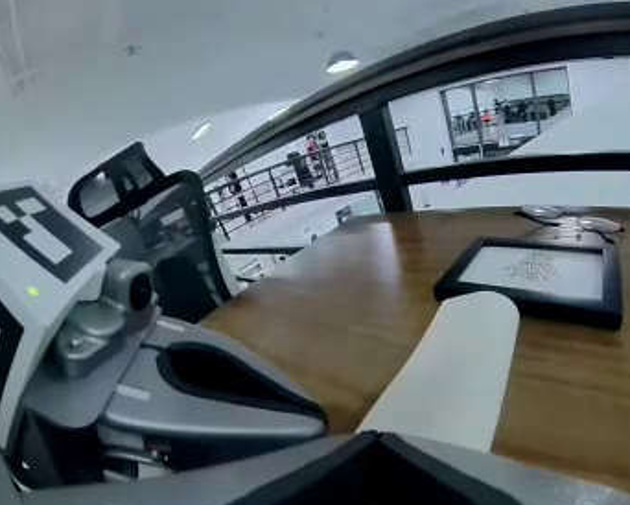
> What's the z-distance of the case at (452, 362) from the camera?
It's about 137 mm away.
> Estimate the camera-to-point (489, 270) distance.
Around 217 mm.
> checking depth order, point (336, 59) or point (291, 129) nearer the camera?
It's point (291, 129).
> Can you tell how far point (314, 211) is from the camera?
Close to 5411 mm.
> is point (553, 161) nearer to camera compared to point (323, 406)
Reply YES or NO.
NO.
